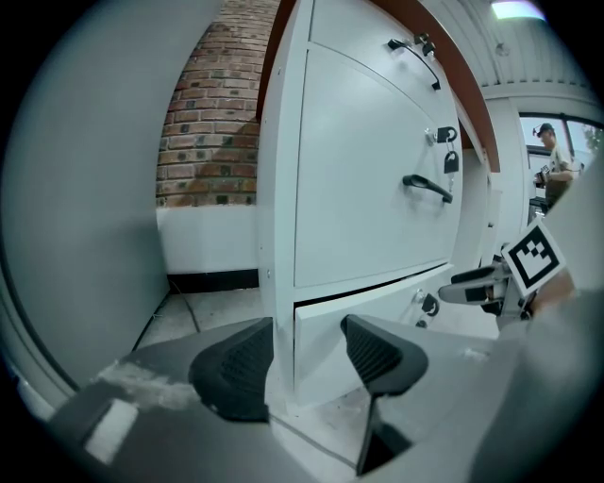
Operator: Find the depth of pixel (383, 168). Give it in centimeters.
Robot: 9.3cm
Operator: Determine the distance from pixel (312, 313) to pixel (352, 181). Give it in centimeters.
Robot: 9.3cm
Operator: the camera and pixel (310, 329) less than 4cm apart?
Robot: no
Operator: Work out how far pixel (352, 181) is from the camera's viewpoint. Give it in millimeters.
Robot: 87mm
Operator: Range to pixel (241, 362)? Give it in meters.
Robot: 0.055m
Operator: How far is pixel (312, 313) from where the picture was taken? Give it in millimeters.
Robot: 91mm
